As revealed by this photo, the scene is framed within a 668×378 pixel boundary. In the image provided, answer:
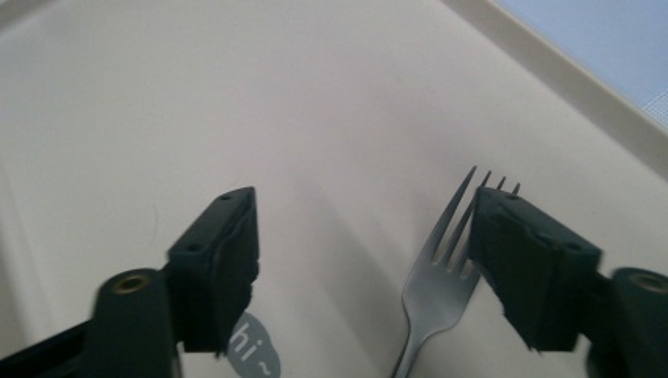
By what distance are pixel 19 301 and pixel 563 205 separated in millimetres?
241

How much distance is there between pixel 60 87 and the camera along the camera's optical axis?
0.654 ft

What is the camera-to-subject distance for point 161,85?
7.45 inches

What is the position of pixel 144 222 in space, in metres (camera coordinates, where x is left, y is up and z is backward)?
(0.089, -0.016, -0.161)

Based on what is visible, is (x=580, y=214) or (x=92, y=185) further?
(x=92, y=185)

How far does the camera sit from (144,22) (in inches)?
8.29

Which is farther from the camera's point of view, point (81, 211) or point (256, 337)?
point (81, 211)

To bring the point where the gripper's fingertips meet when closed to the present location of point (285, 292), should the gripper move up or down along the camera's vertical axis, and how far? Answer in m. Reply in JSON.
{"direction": "down", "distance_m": 0.036}

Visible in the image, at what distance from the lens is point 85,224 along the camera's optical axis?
0.165 metres

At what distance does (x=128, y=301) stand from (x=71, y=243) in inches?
5.31

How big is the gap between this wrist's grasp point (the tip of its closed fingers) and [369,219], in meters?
0.038

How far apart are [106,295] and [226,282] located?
22 millimetres

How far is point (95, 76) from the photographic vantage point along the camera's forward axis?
0.199 meters

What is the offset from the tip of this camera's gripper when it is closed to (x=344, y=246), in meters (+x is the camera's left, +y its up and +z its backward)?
(0.004, -0.018, -0.034)

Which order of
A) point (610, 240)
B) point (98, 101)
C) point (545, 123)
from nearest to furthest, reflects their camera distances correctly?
point (610, 240), point (545, 123), point (98, 101)

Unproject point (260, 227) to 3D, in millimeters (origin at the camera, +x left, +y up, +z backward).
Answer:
(32, -17, -153)

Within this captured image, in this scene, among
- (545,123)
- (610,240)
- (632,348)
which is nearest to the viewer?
(632,348)

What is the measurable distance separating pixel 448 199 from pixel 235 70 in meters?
0.130

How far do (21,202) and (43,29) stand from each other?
12.2cm

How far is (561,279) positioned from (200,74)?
0.188 metres

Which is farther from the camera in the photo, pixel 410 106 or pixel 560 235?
pixel 410 106

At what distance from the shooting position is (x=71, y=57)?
0.680 feet

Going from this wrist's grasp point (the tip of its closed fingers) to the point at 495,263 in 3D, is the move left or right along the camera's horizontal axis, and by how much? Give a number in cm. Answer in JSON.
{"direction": "right", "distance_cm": 3.3}

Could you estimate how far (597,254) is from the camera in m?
0.066

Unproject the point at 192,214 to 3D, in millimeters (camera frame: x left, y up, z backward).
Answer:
(65, -12, -159)

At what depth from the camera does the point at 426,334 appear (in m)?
0.130

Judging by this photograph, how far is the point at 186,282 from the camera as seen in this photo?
0.219ft
